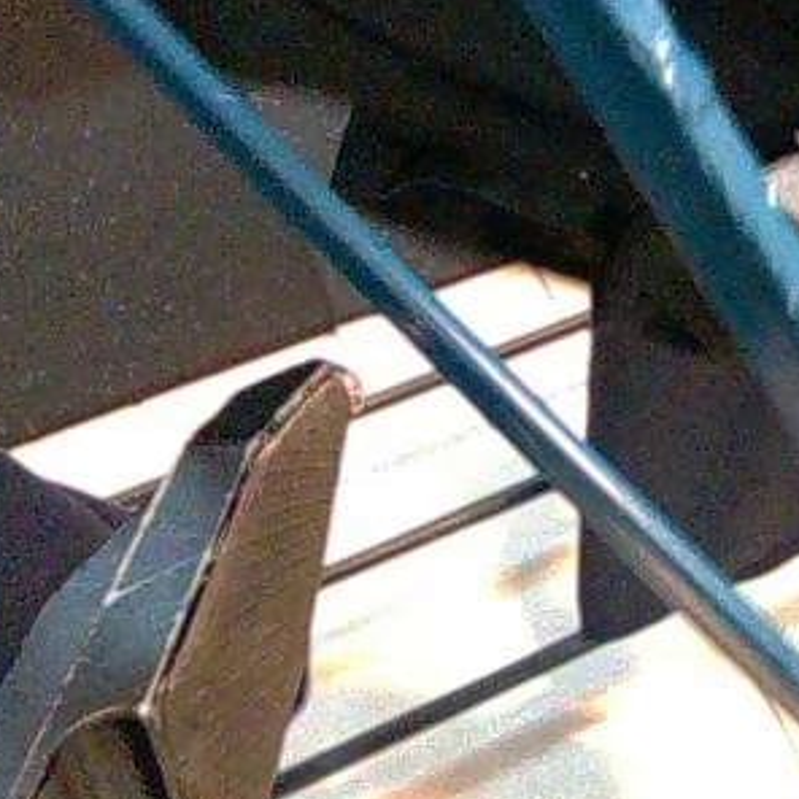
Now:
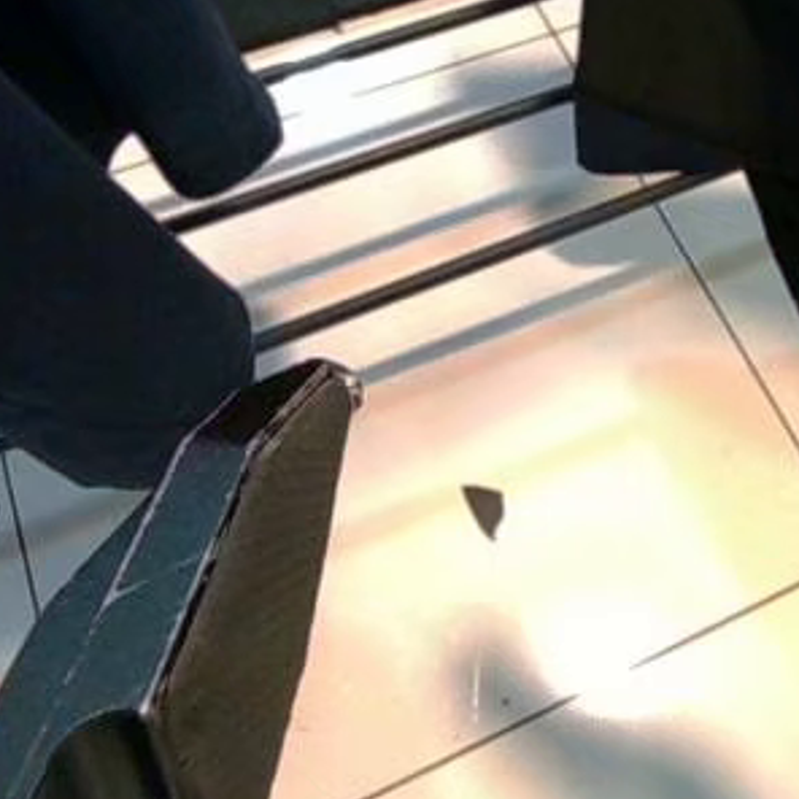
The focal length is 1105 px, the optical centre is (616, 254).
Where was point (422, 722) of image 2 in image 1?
out of view
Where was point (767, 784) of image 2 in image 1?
out of view
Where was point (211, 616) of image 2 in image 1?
on the gripper
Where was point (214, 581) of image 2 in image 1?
on the gripper
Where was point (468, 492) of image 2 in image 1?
out of view
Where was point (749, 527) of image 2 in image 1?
out of view
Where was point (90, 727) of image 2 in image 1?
on the gripper
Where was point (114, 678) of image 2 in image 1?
on the gripper
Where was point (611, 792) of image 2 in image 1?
out of view
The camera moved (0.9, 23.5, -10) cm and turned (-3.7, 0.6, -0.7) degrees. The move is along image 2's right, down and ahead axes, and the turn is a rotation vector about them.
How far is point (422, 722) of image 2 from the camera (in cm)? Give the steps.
In image 1: out of view, so can't triangulate
Depth ≈ 77.6 cm
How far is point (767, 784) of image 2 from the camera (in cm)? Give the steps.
In image 1: out of view, so can't triangulate
Depth ≈ 77.2 cm
